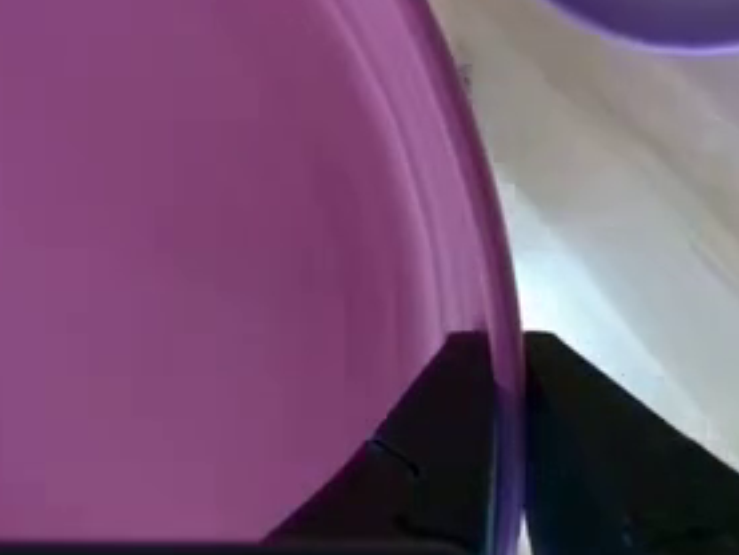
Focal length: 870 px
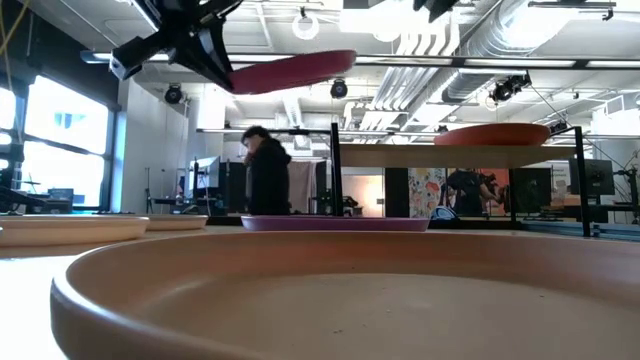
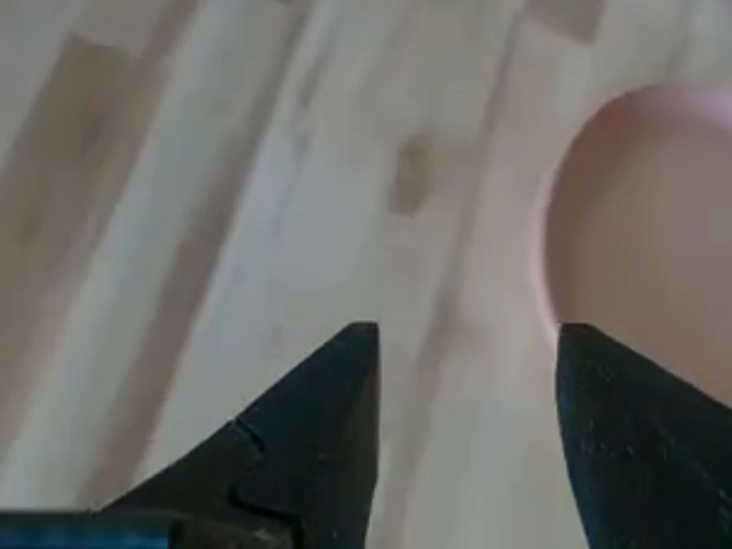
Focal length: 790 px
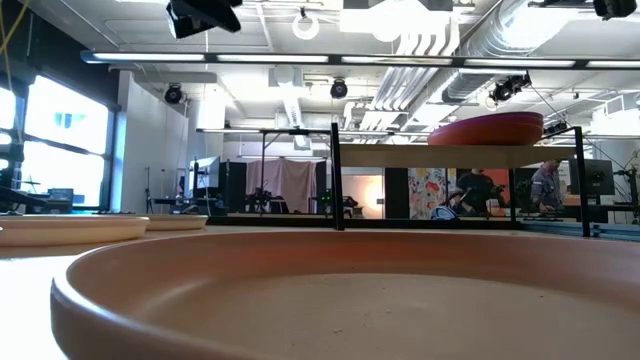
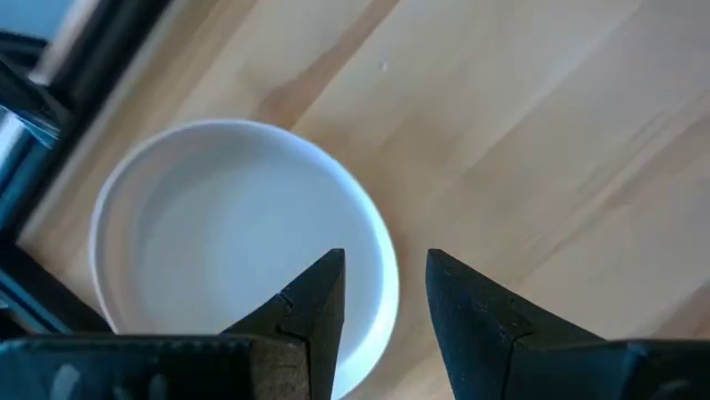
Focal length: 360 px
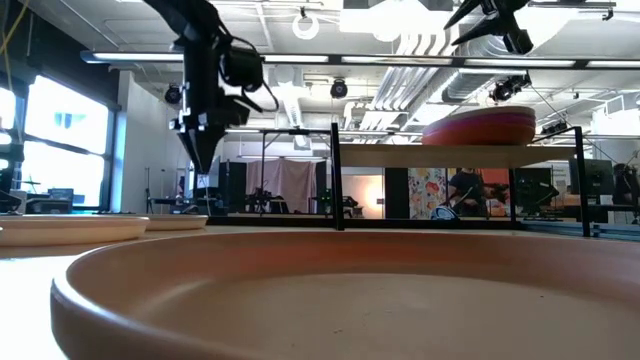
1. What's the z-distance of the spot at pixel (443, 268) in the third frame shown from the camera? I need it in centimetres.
33.5 cm
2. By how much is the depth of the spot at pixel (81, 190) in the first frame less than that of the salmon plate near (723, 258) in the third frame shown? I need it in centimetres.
21.5 cm
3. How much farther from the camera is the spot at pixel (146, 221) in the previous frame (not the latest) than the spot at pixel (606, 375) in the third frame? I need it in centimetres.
14.5 cm
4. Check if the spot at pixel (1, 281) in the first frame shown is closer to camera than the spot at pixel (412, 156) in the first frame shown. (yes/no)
No
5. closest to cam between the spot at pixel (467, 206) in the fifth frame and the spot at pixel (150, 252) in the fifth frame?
The spot at pixel (467, 206) in the fifth frame
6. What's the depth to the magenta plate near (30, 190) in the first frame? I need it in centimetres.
15.6 cm
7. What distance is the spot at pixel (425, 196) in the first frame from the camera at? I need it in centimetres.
11.1 cm
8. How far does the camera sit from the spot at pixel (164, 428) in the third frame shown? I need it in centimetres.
29.8 cm
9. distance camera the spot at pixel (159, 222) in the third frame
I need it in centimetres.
31.2 cm
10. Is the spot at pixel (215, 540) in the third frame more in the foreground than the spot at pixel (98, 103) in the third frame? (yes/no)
Yes
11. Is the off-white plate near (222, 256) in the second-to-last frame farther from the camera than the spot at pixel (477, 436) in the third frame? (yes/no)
No
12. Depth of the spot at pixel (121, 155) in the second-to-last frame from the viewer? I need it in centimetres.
22.3 cm
